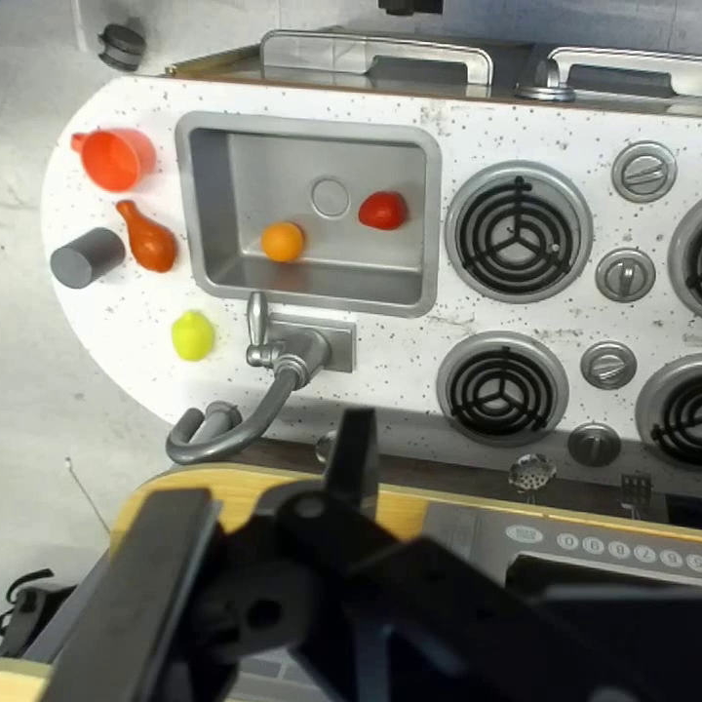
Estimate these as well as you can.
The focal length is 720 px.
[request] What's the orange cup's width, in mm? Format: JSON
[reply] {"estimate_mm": 66}
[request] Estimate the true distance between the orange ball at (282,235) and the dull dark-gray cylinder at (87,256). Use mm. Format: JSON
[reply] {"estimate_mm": 181}
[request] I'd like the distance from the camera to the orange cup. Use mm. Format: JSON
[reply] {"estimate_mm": 642}
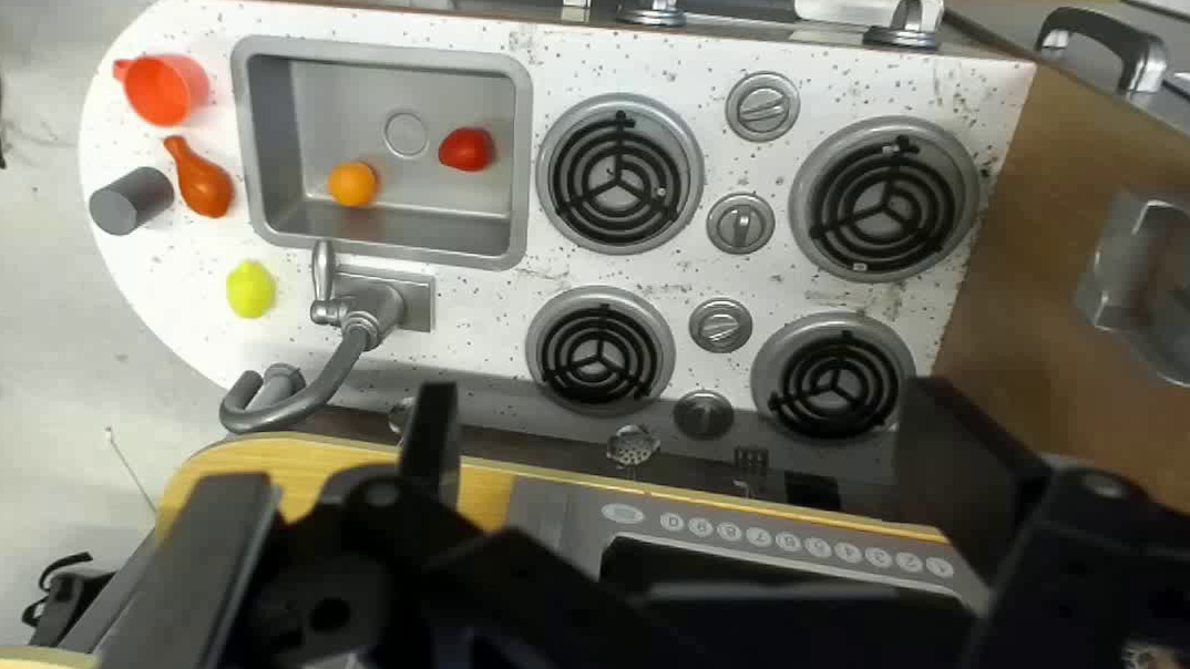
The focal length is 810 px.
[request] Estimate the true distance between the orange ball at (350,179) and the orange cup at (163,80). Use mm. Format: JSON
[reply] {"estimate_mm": 166}
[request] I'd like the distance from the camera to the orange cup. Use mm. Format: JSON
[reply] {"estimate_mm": 644}
